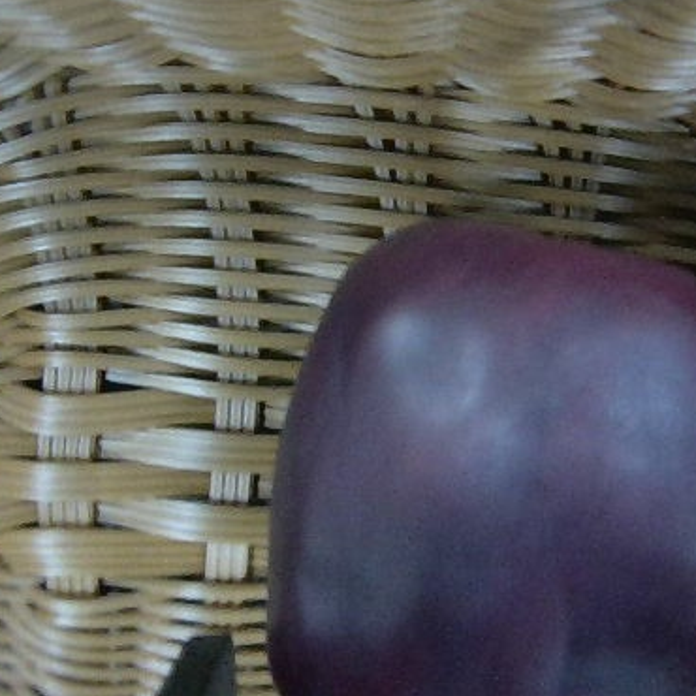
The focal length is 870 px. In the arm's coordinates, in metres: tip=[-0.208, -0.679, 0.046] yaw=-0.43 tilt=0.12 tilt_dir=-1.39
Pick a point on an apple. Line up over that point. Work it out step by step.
Apple: at (529, 488)
Spot straight below the gripper: (468, 562)
Gap right in the image ≈ 0.001 m
Gap up in the image ≈ 0.047 m
Image right, in the arm's axes = (cos(yaw), sin(yaw)) = (cos(-0.43), sin(-0.43)) = (0.909, -0.417)
Image up, in the arm's axes = (-sin(yaw), cos(yaw)) = (0.417, 0.909)
Move = gap right * image right + gap up * image up = 0.001 * (0.909, -0.417) + 0.047 * (0.417, 0.909) = (0.021, 0.042) m
New position = tip + move = (-0.208, -0.679) + (0.021, 0.042) = (-0.187, -0.637) m
Distance to move = sqrt(0.021^2 + 0.042^2) = 0.047 m
Lined up to begin with (within 0.02 m)? 0.047 >= 0.02, so no
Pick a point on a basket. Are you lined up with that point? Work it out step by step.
Basket: at (128, 115)
Spot straight below the gripper: (468, 562)
Gap right in the image ≈ -0.064 m
Gap up in the image ≈ 0.098 m
Image right, in the arm's axes = (cos(yaw), sin(yaw)) = (cos(-0.43), sin(-0.43)) = (0.909, -0.417)
Image up, in the arm's axes = (-sin(yaw), cos(yaw)) = (0.417, 0.909)
Move = gap right * image right + gap up * image up = -0.064 * (0.909, -0.417) + 0.098 * (0.417, 0.909) = (-0.017, 0.116) m
New position = tip + move = (-0.208, -0.679) + (-0.017, 0.116) = (-0.225, -0.563) m
Distance to move = sqrt((-0.017)^2 + 0.116^2) = 0.117 m
Lined up (within 0.02 m)? 0.117 >= 0.02, so no
